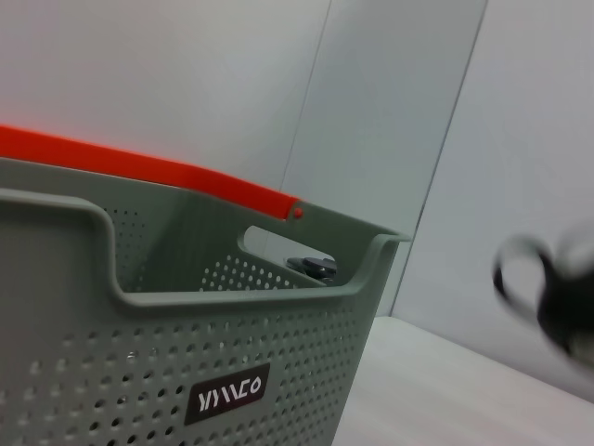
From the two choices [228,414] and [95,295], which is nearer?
[95,295]

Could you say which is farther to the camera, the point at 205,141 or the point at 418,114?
the point at 418,114

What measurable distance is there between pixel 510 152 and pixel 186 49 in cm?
57.4

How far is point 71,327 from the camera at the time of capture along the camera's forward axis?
0.21 metres

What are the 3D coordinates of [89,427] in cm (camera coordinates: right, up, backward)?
(-8.3, -8.3, -23.5)

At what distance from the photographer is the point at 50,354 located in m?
0.21

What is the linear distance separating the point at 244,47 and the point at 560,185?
541 millimetres

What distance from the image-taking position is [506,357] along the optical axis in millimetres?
895

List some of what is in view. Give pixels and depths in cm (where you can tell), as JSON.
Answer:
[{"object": "storage bin", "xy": [187, 353], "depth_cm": 26.2}, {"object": "lifted teacup", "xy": [548, 297]}]

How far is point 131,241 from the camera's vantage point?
527 millimetres

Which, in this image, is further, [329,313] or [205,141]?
[205,141]

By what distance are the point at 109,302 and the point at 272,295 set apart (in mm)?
92

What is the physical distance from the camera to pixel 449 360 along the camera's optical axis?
837 mm

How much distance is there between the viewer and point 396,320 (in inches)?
38.56

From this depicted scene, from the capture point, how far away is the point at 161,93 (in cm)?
52.5

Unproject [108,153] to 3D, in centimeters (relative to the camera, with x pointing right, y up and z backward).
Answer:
(-15.9, 6.4, -49.3)

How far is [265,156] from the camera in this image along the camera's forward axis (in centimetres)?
64.9

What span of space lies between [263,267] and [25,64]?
253 millimetres
